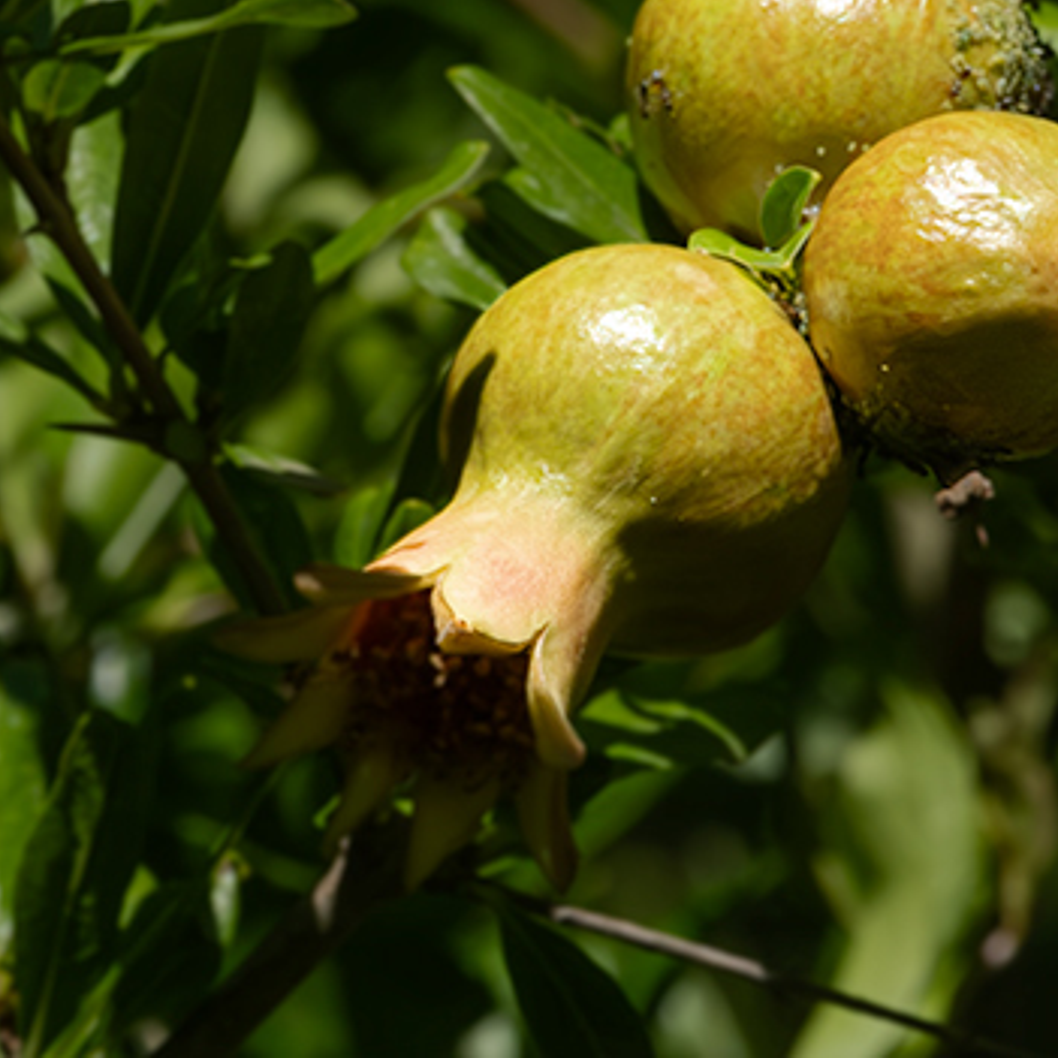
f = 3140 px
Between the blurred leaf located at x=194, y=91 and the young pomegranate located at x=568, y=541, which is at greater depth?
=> blurred leaf
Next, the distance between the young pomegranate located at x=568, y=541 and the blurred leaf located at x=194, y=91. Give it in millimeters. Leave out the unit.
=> 87
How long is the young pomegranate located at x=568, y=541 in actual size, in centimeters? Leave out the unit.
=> 7.0
